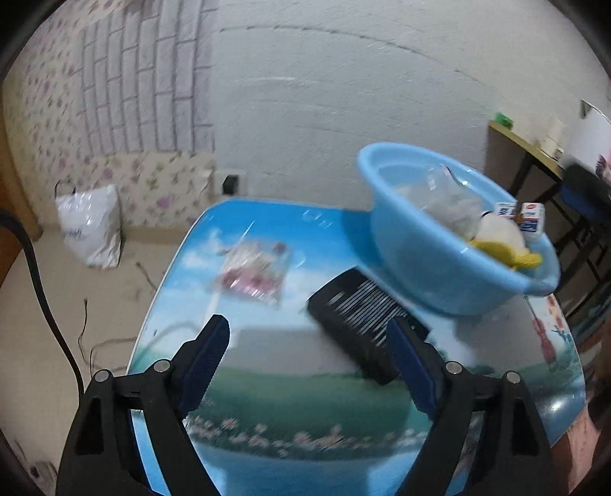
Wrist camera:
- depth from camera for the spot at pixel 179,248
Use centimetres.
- 22.5 centimetres.
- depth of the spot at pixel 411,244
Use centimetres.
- 16.7 centimetres.
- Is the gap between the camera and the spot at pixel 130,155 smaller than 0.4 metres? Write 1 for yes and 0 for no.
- 0
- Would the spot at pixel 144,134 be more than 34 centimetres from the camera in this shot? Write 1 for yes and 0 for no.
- 1
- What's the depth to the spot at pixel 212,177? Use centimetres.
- 72.2 centimetres.
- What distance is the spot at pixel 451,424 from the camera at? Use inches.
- 1.7 inches.
